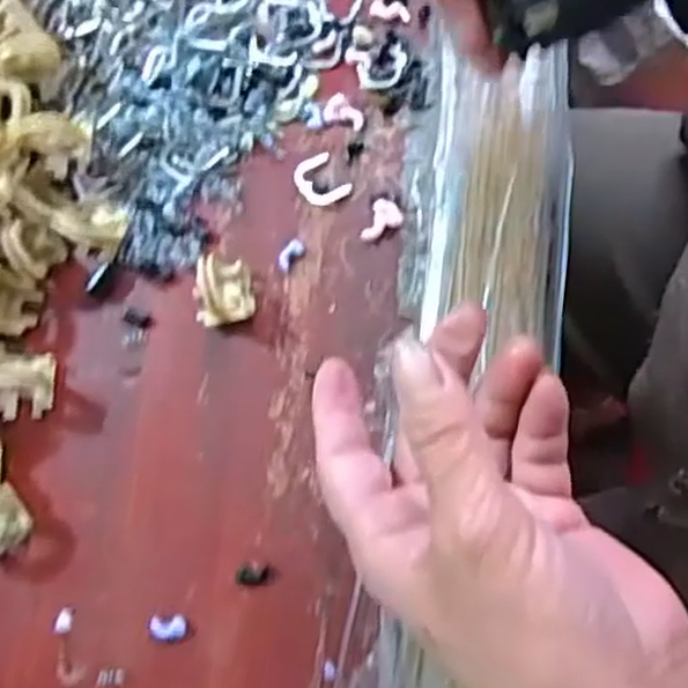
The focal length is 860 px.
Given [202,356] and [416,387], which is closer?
[416,387]

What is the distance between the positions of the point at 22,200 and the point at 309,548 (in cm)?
16.3

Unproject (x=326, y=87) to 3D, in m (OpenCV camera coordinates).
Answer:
(-0.007, -0.101, 0.334)

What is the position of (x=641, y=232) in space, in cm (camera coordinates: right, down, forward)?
(14.9, -5.5, 41.6)

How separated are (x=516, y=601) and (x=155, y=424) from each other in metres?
0.17

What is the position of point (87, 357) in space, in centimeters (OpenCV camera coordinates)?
(-9.4, 0.5, 32.8)

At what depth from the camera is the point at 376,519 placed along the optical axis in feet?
0.76

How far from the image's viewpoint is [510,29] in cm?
22.9

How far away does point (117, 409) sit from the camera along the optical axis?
12.75 inches

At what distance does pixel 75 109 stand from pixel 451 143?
146 millimetres

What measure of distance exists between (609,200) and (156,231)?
0.22 meters

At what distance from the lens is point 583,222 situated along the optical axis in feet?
1.39

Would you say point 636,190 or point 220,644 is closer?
point 220,644

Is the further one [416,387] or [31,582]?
[31,582]

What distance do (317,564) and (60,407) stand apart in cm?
11.0

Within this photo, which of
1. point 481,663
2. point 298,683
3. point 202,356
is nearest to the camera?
point 481,663

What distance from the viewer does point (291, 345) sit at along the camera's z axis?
0.32 metres

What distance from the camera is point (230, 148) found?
1.092 ft

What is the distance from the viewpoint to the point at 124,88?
0.33 meters

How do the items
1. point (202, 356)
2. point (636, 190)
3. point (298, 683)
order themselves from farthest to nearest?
point (636, 190)
point (202, 356)
point (298, 683)

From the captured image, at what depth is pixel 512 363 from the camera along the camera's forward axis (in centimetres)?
24.1

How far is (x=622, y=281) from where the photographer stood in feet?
1.39

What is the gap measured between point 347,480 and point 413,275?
0.316 feet
